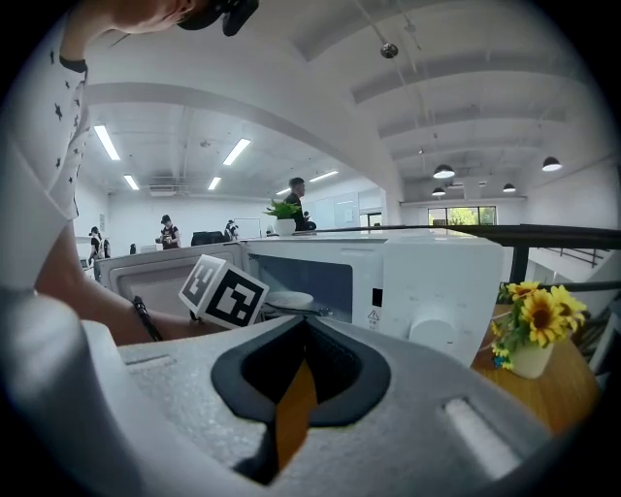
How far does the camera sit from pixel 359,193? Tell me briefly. About 4.91 m.
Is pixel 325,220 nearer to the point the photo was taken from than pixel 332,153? Nope
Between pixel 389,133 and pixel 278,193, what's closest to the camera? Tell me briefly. Closer: pixel 389,133
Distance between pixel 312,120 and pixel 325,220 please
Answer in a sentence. It's about 4.06 m.
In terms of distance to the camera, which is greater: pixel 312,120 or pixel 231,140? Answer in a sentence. My answer is pixel 231,140.
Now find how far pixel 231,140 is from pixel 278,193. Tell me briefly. Estimated: 3.01 m.
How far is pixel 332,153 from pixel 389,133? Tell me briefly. Roughly 2.45 m.
